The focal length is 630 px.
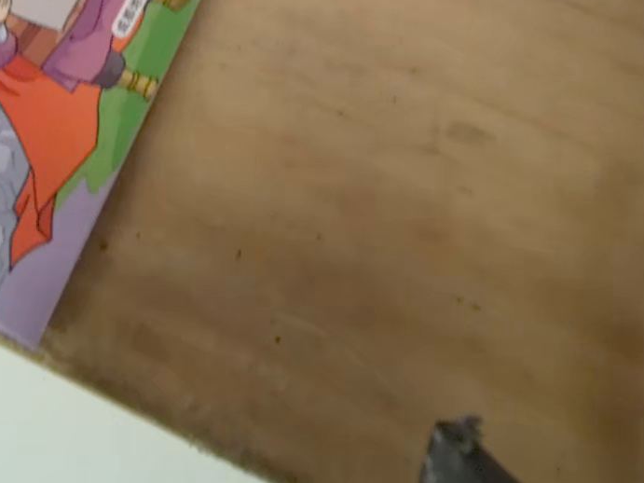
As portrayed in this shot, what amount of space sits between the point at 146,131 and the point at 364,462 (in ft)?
0.277

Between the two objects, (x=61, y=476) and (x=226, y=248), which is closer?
(x=226, y=248)

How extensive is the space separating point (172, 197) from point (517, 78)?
10.4cm

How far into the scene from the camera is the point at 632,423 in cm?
17.2

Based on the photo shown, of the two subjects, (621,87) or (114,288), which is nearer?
(114,288)

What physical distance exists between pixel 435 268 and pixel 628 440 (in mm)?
50

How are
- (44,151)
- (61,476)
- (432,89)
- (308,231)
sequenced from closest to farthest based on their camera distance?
(44,151)
(308,231)
(432,89)
(61,476)

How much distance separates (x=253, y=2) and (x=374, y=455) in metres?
0.110

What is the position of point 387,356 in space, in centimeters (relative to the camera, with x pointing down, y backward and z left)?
(2.3, -15.9, -1.2)

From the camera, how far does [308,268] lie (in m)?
0.158

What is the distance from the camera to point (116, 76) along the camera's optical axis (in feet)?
0.475

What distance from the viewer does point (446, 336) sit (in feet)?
0.541

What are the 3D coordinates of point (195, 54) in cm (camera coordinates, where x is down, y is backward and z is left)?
(-4.7, -16.3, 3.4)

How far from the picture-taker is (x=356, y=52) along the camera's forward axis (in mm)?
179

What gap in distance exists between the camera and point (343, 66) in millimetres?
176

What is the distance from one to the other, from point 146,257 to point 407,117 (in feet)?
0.259

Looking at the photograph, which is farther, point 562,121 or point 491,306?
point 562,121

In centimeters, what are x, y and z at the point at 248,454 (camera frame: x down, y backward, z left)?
(4.1, -14.4, 1.7)

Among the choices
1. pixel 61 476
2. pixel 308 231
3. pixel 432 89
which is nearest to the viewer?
pixel 308 231

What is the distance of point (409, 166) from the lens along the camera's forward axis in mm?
174

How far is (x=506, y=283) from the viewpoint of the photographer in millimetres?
173

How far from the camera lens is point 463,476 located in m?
0.100
